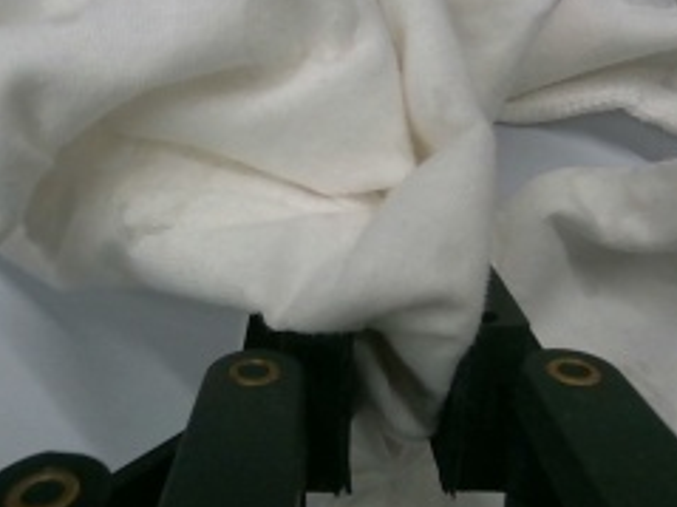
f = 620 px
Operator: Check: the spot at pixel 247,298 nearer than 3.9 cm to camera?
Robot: No.
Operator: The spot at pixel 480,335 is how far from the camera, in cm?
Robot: 7.5 cm.
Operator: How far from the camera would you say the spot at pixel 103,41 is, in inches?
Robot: 2.9 in.
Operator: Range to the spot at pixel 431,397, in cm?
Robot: 8.2 cm.
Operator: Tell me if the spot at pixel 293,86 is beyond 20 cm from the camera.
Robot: No.
